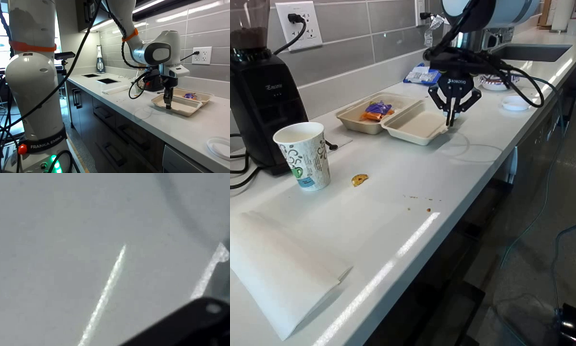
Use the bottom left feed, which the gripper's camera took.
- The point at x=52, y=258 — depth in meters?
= 0.192
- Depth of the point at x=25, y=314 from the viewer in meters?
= 0.204
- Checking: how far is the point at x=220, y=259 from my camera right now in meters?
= 0.186
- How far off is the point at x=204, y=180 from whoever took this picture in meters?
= 0.172
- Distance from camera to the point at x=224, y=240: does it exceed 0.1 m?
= yes
